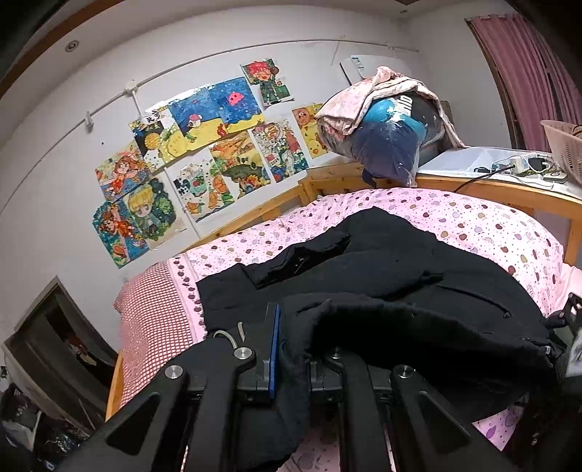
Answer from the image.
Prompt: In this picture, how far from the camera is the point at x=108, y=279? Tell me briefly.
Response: From where the picture was taken, the point at x=108, y=279 is about 103.3 centimeters away.

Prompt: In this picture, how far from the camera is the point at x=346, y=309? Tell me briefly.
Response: From where the picture was taken, the point at x=346, y=309 is about 8.5 centimeters away.

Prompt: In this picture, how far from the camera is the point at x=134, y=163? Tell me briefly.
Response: From where the picture was taken, the point at x=134, y=163 is about 95.1 centimeters away.

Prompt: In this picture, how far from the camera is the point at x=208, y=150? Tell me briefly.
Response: From where the picture was taken, the point at x=208, y=150 is about 111.3 centimeters away.

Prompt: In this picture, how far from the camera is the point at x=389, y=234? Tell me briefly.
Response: From where the picture was taken, the point at x=389, y=234 is about 44.6 centimeters away.

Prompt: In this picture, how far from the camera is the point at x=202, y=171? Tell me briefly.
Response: From where the picture was taken, the point at x=202, y=171 is about 113.0 centimeters away.

